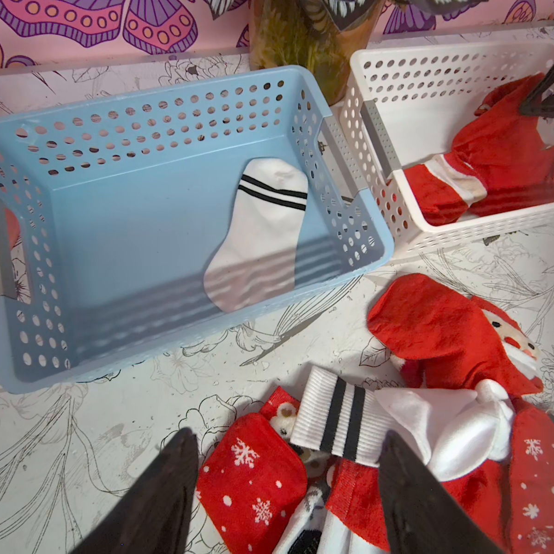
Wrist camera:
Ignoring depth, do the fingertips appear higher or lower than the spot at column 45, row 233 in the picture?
lower

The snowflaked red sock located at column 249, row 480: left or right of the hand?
left

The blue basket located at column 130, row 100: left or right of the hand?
left

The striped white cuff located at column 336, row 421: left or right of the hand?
right

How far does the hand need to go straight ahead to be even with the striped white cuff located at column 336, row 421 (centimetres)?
11.4 centimetres

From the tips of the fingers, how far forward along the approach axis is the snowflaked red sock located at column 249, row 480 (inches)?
3.4 inches

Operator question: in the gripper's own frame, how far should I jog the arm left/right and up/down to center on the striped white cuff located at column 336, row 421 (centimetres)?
right 3.9 centimetres and down 13.1 centimetres

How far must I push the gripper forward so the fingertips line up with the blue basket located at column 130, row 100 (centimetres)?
25.1 centimetres

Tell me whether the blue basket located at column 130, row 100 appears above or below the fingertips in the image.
above

